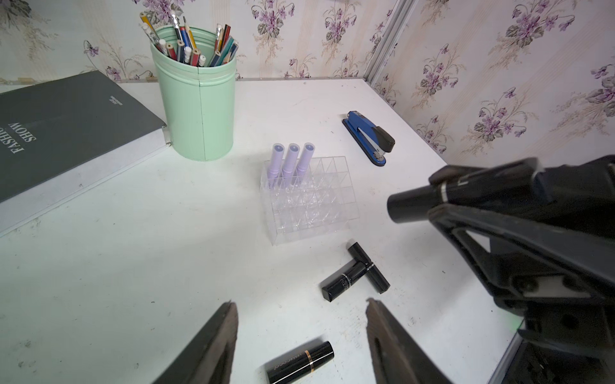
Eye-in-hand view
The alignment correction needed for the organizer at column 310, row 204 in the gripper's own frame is 1.3 cm to the right and 11.1 cm down.
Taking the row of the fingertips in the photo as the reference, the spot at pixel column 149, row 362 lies below it.
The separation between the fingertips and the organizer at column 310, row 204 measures 29.5 cm.
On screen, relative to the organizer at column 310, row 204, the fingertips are lower.
